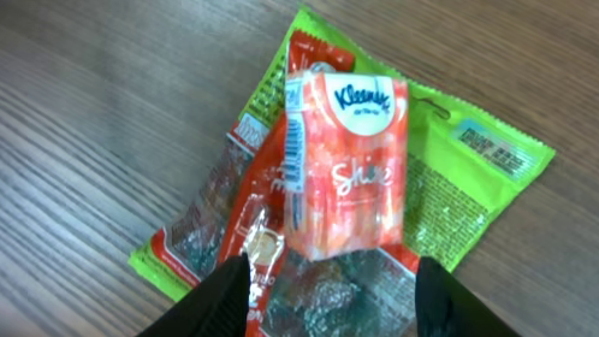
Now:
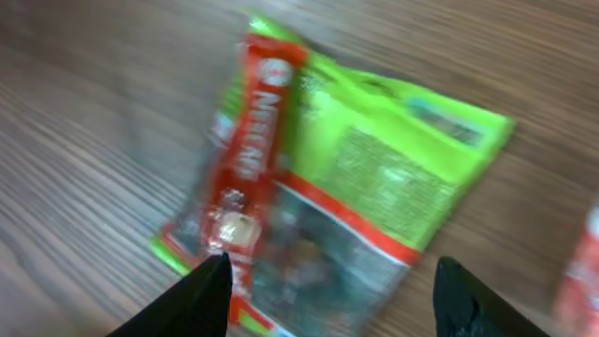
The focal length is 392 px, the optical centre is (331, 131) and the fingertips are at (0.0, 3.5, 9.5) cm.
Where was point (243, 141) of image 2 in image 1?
[279, 150]
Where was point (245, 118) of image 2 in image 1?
[281, 124]
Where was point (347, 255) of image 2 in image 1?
[374, 279]
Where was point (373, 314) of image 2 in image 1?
out of view
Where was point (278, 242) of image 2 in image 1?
[301, 262]
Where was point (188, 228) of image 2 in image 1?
[187, 240]
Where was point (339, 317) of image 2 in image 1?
out of view
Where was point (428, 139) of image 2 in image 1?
[469, 163]
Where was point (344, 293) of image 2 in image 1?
[365, 317]
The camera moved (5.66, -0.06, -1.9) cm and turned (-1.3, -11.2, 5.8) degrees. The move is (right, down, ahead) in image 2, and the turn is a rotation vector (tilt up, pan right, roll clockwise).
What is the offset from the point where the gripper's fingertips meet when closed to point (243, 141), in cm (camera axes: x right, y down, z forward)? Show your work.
Match in image 1: (279, 150)
Lens distortion: small
Corrected for the turn = (279, 150) rotated by (1.3, 11.2, -5.8) degrees = (358, 142)
Shift in x = 358 - 243 = 115 px
Pixels from centre = 358 - 331 = 27 px
Depth = (focal length * move right - pixels from centre * move ahead) / shift = (392 * 5.66 - 27 * (-1.9)) / 115 = (2218.72 - (-51.3)) / 115 = 2270.02 / 115 = 19.7 cm
Right of the camera = (x - centre x) * depth / focal length = (243 - 331) * 19.7 / 392 = -4.4 cm
Down from the camera = (y - centre y) * depth / focal length = (141 - 131) * 19.7 / 392 = 0.5 cm
Offset = (right, down, depth) - fingertips = (-4.4, 0.5, 19.7) - (0.0, 3.5, 9.5) = (-4.4, -3.0, 10.2) cm
Between the fingers? no
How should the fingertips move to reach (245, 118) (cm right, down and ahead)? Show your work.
Match in image 1: (281, 124)
Lens distortion: small
Corrected for the turn = (281, 124) rotated by (1.3, 11.2, -5.8) degrees = (357, 116)
Shift in x = 357 - 245 = 112 px
Pixels from centre = 357 - 331 = 26 px
Depth = (focal length * move right - pixels from centre * move ahead) / shift = (392 * 5.66 - 26 * (-1.9)) / 112 = (2218.72 - (-49.4)) / 112 = 2268.12 / 112 = 20.3 cm
Right of the camera = (x - centre x) * depth / focal length = (245 - 331) * 20.3 / 392 = -4.5 cm
Down from the camera = (y - centre y) * depth / focal length = (118 - 131) * 20.3 / 392 = -0.7 cm
Offset = (right, down, depth) - fingertips = (-4.5, -0.7, 20.3) - (0.0, 3.5, 9.5) = (-4.5, -4.2, 10.8) cm
Between the fingers? no
